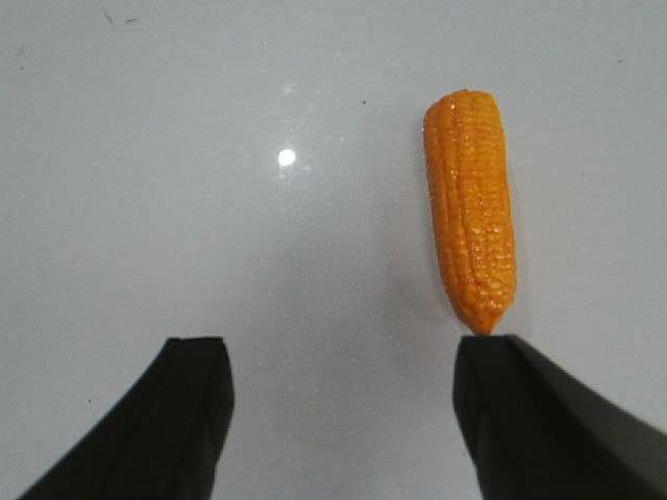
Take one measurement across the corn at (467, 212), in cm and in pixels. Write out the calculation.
Actual size ≈ 3.9 cm
Edge pixels: (432, 216), (510, 208)
Size in pixels = √((510 - 432)² + (216 - 208)²) = 78 px
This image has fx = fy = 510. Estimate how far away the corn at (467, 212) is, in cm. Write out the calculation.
Distance = focal length · actual size / size in pixels = 510 · 3.9 / 78 = 25.5 cm
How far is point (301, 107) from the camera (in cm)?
34.7
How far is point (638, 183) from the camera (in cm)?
29.6
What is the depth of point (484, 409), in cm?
9.3
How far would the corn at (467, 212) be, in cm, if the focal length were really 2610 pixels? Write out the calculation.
Distance = focal length · actual size / size in pixels = 2610 · 3.9 / 78 = 130.5 cm
